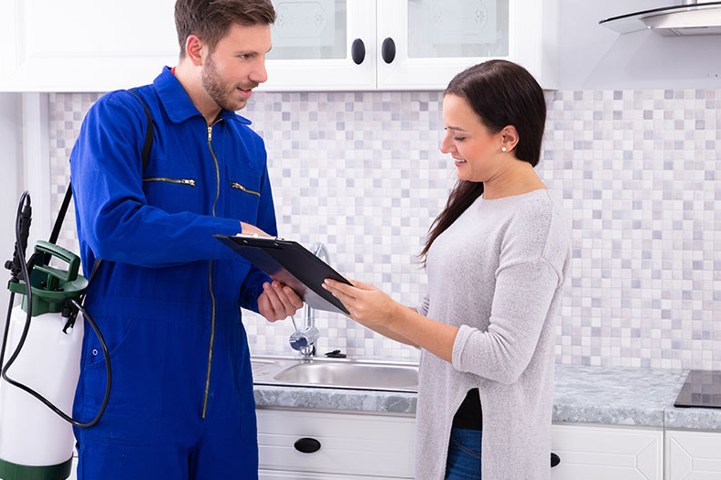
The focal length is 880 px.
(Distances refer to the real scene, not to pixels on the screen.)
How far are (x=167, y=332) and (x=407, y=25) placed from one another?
0.98 metres

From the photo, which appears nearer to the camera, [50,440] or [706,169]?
[50,440]

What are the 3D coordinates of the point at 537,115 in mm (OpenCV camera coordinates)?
(301, -211, 1494)

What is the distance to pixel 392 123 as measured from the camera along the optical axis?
8.26 feet

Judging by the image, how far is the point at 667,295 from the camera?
2374 mm

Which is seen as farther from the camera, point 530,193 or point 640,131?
point 640,131

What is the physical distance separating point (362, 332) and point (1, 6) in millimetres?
1320

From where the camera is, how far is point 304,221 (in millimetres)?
2583

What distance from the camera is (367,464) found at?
201 cm

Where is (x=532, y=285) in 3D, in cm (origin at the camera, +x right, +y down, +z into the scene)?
(27, 7, 139)

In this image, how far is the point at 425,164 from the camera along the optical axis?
2.51 m

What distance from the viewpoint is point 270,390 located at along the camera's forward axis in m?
2.04

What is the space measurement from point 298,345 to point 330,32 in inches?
34.0

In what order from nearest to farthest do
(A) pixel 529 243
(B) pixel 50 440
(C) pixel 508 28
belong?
(A) pixel 529 243, (B) pixel 50 440, (C) pixel 508 28

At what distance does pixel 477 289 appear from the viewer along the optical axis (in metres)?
1.48

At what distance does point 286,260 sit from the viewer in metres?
1.45

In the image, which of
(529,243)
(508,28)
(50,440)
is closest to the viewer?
(529,243)

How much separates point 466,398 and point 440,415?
0.19ft

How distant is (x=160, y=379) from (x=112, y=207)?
0.35 m

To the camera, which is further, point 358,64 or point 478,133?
point 358,64

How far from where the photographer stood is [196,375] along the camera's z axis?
1.70 meters

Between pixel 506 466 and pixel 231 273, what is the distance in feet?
2.21
